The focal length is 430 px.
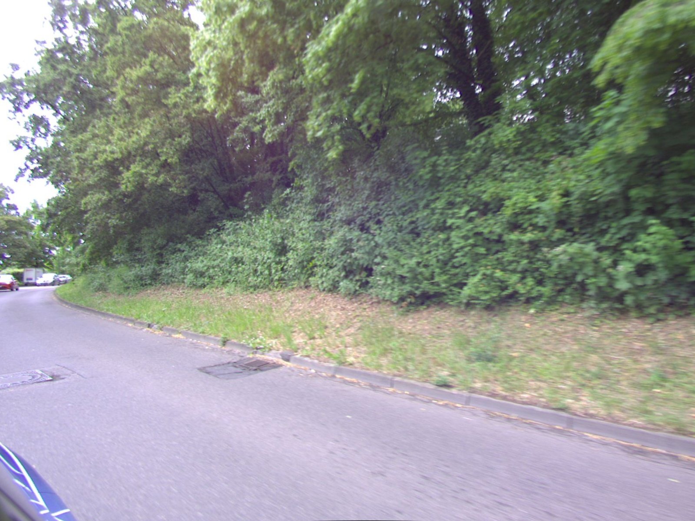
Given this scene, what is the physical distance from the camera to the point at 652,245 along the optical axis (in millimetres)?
4884

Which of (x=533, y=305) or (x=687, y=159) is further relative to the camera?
(x=533, y=305)

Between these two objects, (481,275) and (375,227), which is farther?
(375,227)

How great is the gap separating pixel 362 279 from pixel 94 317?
438 inches

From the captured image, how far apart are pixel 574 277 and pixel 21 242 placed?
69.8m

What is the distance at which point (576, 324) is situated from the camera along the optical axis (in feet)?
17.6

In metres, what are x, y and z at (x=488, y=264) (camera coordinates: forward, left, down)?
(6.27, -2.07, 0.06)

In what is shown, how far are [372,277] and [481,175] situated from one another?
117 inches

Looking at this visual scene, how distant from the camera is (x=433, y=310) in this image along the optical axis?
706cm

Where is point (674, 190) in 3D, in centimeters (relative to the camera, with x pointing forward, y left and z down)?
(467, -366, -76)

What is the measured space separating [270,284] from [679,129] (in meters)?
8.90

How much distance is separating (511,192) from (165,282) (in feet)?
47.3

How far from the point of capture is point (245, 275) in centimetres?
1193

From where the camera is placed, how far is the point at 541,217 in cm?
597

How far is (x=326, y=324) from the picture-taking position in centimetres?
774

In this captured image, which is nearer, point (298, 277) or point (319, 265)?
point (319, 265)

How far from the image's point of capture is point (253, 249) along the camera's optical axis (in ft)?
42.9

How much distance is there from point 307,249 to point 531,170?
18.8ft

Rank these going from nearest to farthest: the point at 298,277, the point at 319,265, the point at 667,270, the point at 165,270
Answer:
1. the point at 667,270
2. the point at 319,265
3. the point at 298,277
4. the point at 165,270

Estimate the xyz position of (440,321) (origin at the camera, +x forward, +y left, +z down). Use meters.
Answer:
(6.54, -1.42, 0.91)

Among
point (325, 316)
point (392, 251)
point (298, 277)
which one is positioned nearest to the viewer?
point (392, 251)

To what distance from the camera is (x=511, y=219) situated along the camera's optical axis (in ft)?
20.3

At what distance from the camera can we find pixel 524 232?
20.2 ft
